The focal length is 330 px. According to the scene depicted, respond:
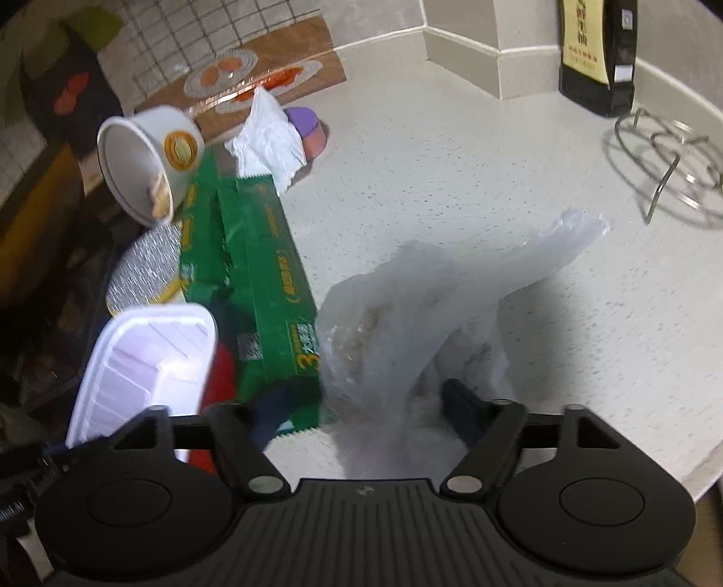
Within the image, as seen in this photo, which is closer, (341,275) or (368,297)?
(368,297)

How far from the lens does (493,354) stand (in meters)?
0.169

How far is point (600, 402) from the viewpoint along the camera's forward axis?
0.450 feet

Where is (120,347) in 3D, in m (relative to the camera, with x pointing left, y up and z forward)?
(0.169, -0.030, 0.187)

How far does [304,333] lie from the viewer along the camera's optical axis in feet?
0.608

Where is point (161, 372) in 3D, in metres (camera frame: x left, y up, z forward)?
(0.156, -0.053, 0.221)

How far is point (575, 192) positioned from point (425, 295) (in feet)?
0.495

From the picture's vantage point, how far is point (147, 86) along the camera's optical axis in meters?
0.340

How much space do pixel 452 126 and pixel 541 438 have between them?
308 mm

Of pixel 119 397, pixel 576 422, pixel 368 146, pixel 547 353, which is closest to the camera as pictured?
pixel 576 422

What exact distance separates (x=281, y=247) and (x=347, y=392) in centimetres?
11.5

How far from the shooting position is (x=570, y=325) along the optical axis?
0.164m

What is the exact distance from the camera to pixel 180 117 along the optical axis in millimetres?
281

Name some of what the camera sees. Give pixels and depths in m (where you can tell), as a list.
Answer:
- worktop (452, 189): 0.243 m
- tipped white paper bowl (144, 162): 0.331 m
- long green packet (253, 253): 0.221 m
- clear plastic bag (429, 316)

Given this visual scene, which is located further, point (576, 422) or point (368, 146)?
point (368, 146)

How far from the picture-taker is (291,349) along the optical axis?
178mm

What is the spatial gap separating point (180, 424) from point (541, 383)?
0.160m

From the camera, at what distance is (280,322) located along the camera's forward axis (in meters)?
0.187
